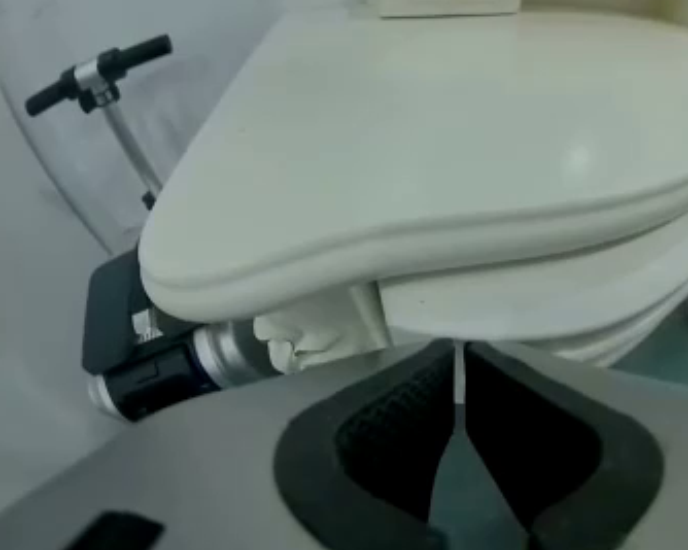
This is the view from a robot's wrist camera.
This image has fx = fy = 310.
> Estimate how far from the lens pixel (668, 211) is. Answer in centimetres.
around 7.9 cm
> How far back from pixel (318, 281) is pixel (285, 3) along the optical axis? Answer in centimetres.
around 23.8 cm
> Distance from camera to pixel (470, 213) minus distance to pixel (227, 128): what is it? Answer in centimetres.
around -6.7 cm
